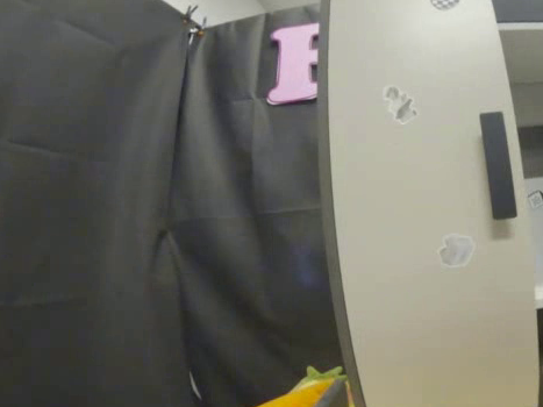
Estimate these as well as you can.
What is the distance between the surface at (387, 327) and the surface at (513, 138), measured point to point? 0.328 m
Tell me how far into the scene the pale grey double-door shoe cabinet at (441, 177) sits, measured from the camera. 0.425 m
Find the depth of the dark vertical handle at (499, 165). 0.379 m
What is the depth value of the surface at (392, 58)? 0.459 m
Say the depth of the surface at (469, 273). 0.405 m
Please give distance of the pale grey double-door shoe cabinet at (441, 177) from the surface at (412, 170). 0.039 m
